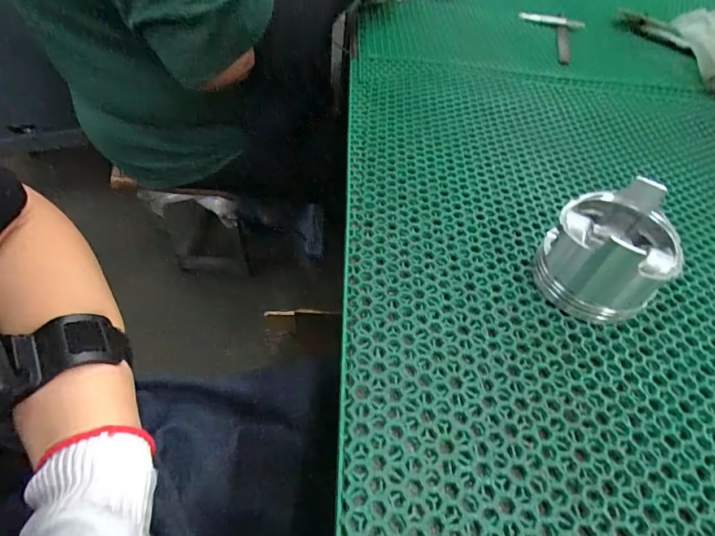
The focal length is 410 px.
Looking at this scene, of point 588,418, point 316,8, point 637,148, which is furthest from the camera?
point 316,8

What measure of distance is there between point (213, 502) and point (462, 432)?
249mm

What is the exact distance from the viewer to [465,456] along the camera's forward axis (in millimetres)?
246

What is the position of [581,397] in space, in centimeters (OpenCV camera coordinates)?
(15.1, 8.7, 27.4)

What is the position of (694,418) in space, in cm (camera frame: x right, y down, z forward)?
(22.4, 10.0, 27.0)

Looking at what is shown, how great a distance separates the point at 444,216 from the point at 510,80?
30.4 centimetres

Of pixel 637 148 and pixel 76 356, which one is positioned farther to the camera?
pixel 637 148

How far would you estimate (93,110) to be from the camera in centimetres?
68.9

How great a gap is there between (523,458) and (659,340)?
15.5cm

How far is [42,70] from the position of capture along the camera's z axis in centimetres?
64.3

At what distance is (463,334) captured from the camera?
30.2 centimetres

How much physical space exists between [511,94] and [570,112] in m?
0.08

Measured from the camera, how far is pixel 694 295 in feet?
1.11

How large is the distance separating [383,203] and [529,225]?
0.14 m

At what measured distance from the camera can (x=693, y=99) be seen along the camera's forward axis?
57.0 cm

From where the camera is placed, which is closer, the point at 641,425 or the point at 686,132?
the point at 641,425

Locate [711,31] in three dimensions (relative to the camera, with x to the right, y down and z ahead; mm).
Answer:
(499, -332, 572)

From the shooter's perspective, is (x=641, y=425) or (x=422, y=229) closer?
(x=641, y=425)

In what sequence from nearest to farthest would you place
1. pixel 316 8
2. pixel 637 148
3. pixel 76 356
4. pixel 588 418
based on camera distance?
pixel 76 356 → pixel 588 418 → pixel 637 148 → pixel 316 8

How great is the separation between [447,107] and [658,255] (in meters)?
0.30

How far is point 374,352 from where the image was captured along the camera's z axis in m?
0.28

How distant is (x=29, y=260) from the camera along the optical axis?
25.8 centimetres

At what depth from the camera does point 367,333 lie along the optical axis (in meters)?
0.29
